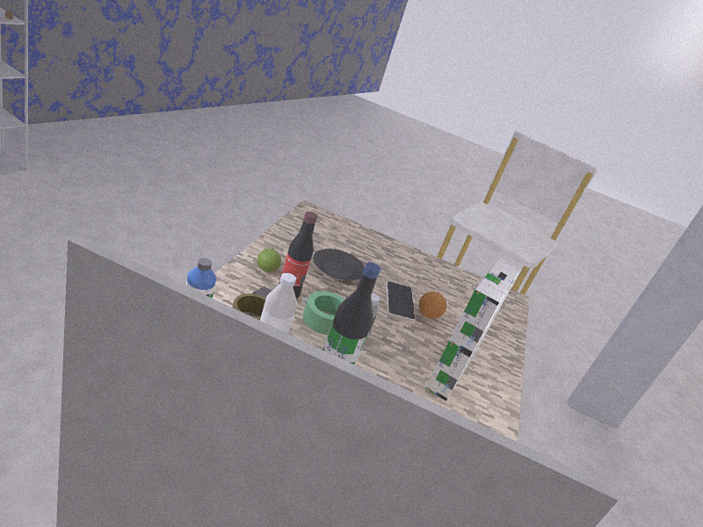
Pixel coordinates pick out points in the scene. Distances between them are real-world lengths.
| spatial distance the spot at [435, 332] to the spot at [460, 365] | 27 cm |
| spatial distance the phone at [400, 301] to the spot at [386, 373] | 30 cm |
| spatial distance the bottle at [300, 252] to the spot at [313, 328] | 19 cm |
| spatial distance the spot at [66, 441] to the spot at [193, 271] | 41 cm |
| camera-to-phone at [400, 301] distance | 154 cm |
| distance from camera to the bottle at [300, 252] | 134 cm |
